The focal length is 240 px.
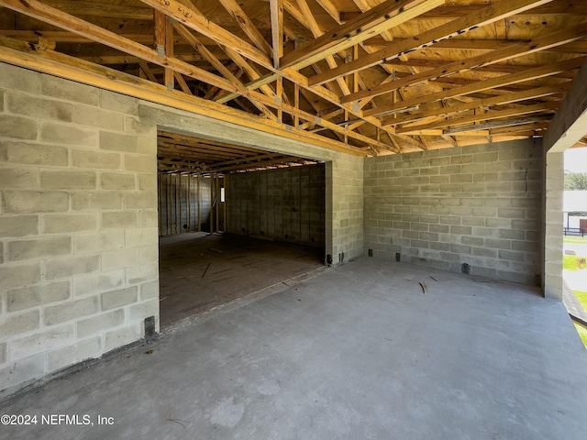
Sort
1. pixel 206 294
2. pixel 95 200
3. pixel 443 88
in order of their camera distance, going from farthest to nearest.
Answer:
1. pixel 206 294
2. pixel 443 88
3. pixel 95 200

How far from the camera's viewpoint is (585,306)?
8.04 metres

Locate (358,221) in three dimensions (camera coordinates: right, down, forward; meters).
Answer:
(1.58, 0.03, 5.94)

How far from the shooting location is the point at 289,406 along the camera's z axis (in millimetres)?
1699

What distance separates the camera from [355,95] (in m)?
2.68

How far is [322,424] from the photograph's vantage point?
156 cm

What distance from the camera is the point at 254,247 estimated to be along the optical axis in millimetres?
7484

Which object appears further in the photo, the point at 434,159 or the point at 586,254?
the point at 586,254

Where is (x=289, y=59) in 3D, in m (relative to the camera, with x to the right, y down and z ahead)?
(-0.03, -1.27, 1.92)

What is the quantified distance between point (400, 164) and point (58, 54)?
5538 mm

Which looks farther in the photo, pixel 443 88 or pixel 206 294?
pixel 206 294

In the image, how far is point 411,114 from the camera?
3.70 meters

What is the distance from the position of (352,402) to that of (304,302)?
5.81 feet

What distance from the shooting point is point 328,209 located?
17.2ft

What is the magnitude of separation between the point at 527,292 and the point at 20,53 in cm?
637

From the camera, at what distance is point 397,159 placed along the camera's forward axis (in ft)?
18.1

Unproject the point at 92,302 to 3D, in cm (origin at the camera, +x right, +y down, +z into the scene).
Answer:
(-181, 75, 219)

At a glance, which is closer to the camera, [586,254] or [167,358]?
[167,358]

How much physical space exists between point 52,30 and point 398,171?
559 cm

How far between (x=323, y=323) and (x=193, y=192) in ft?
32.3

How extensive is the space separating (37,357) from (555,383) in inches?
161

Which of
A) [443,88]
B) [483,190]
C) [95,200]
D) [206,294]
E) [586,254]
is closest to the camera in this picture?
[95,200]

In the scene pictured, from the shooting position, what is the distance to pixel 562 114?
8.85 ft
